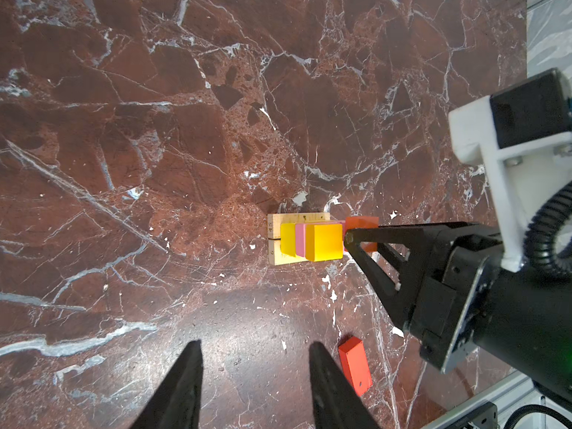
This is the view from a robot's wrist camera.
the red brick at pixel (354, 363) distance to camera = 32.1 cm
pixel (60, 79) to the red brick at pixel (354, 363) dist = 40.6 cm
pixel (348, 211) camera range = 33.4 cm
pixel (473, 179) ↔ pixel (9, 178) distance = 62.1 cm
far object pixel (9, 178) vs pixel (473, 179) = pixel (473, 179)
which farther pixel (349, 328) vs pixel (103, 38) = pixel (349, 328)
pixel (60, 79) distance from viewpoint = 18.2 cm
